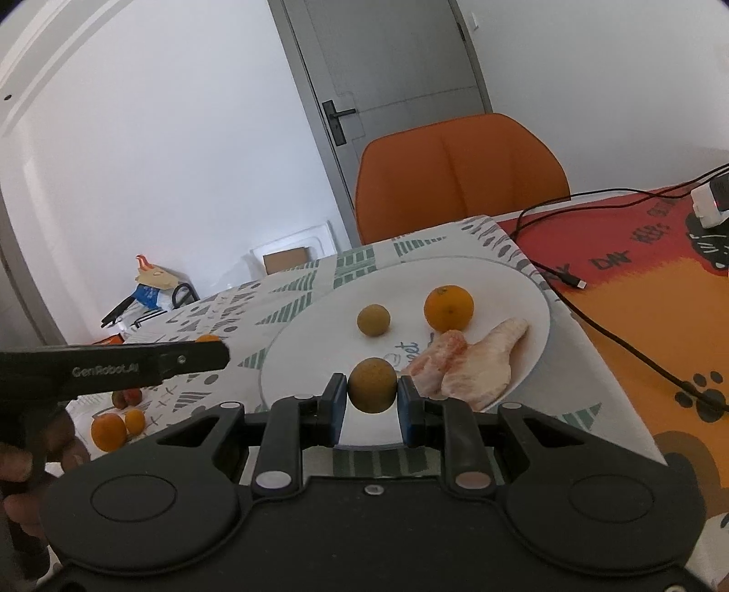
(1) Can you tell how far the spot at x=104, y=298 is from the camera (centimetres)? Round it.
Solution: 186 centimeters
(2) Can you tell how far the spot at x=300, y=135 is from the camera (centimetres)? Round it.
Solution: 150 centimeters
(3) Can you tell how far the spot at x=571, y=562 is from the camera (centimetres)? Round it.
Solution: 3 centimeters
(4) Can you tell how far the spot at x=639, y=386 is from the camera (centimetres)? Round it.
Solution: 16 centimeters
(5) Can you tell how far the spot at x=105, y=257 is from the camera (centimetres)? Round it.
Solution: 173 centimeters
